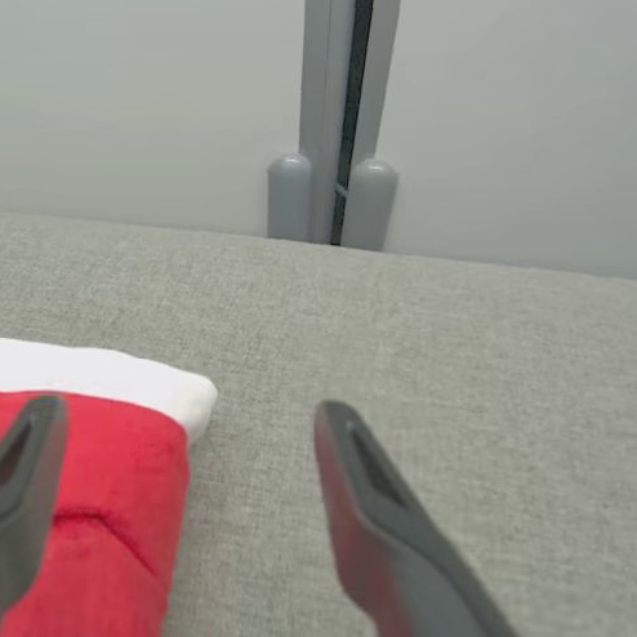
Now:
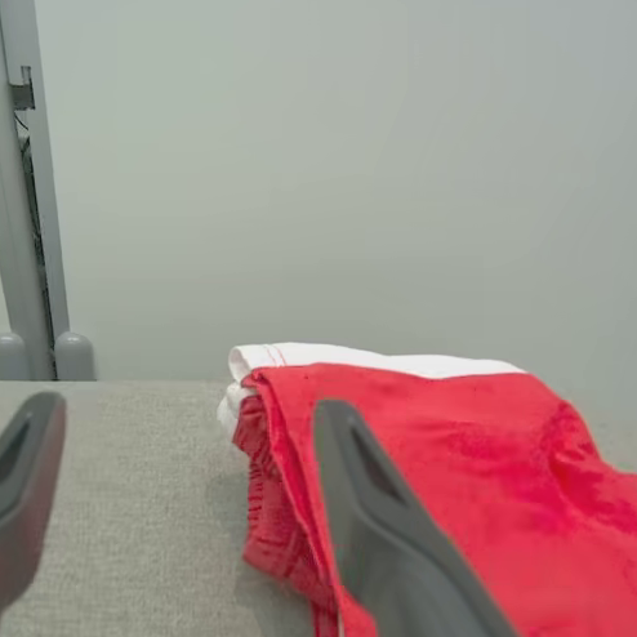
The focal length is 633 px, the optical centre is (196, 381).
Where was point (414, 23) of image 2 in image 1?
out of view
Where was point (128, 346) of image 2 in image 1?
[443, 183]
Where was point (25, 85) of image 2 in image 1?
out of view
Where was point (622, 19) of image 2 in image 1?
out of view
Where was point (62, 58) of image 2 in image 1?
out of view
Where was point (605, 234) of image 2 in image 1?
out of view
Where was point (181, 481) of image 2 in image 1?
out of view
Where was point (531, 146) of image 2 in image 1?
out of view
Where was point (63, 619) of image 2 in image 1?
out of view
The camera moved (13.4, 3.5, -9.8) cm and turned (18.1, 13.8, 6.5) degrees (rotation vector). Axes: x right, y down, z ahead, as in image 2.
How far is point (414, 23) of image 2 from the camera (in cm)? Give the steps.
Same point in image 1: out of view, so can't triangulate
Depth ≈ 50.1 cm
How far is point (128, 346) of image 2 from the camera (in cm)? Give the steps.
Same point in image 1: (443, 183)
Lens distortion: small
Corrected for the turn = (443, 183) rotated by (-18.1, -13.8, -6.5) degrees = (261, 379)
Shift in x = 261 − 128 = 133 px
Pixels from centre = 261 − 196 = 65 px
Depth = (focal length × move right − pixels from centre × move ahead) ÷ shift = (633 × 13.4 − 65 × (-9.8)) ÷ 133 = (8482.2 − (-637)) ÷ 133 = 9119.2 ÷ 133 = 68.6 cm
